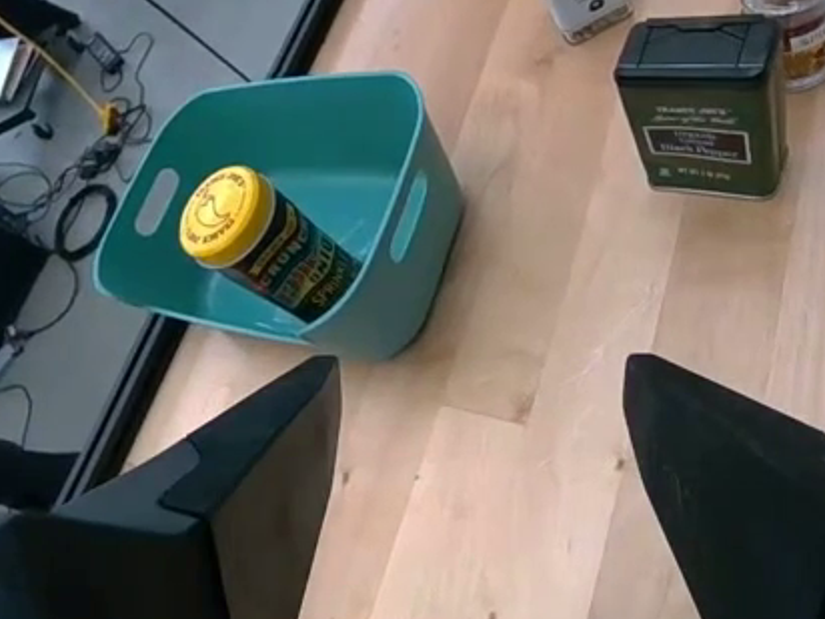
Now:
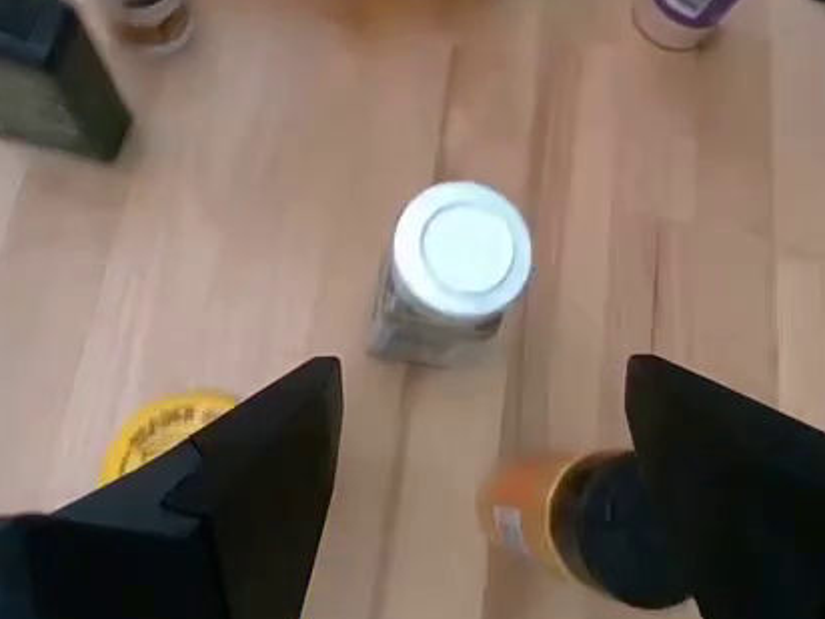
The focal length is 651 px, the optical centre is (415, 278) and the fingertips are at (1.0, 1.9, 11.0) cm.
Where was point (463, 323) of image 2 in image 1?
out of view
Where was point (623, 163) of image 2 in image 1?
out of view
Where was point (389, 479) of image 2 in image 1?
out of view
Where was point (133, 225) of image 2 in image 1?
[803, 253]
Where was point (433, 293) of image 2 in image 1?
out of view
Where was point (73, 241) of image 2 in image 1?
[740, 274]
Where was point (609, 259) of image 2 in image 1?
out of view
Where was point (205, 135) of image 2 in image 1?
out of view
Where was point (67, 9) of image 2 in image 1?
[774, 26]
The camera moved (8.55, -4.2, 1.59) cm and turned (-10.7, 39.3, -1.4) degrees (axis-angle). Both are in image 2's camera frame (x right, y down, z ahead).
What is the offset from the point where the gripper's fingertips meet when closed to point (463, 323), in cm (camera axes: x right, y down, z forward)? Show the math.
Same point in image 1: out of view, so can't triangulate
Estimated depth ≈ 20.6 cm
Right of the camera = (x - centre x) * depth / focal length = (463 - 415) * 20.6 / 651 = 1.5 cm
Down from the camera = (y - centre y) * depth / focal length = (323 - 278) * 20.6 / 651 = 1.4 cm
From the fingertips = (right, down, depth) - fingertips = (1.5, 1.4, 20.6) - (1.0, 1.9, 11.0) = (0.5, -0.5, 9.6) cm
Would the fingertips close on that exact spot? no
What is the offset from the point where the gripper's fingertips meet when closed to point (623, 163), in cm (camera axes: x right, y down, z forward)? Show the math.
Same point in image 1: out of view, so can't triangulate
Estimated depth ≈ 34.3 cm
Right of the camera = (x - centre x) * depth / focal length = (623 - 415) * 34.3 / 651 = 11.0 cm
Down from the camera = (y - centre y) * depth / focal length = (163 - 278) * 34.3 / 651 = -6.1 cm
From the fingertips = (right, down, depth) - fingertips = (11.0, -6.1, 34.3) - (1.0, 1.9, 11.0) = (10.0, -8.0, 23.3) cm
Would the fingertips close on that exact spot? no
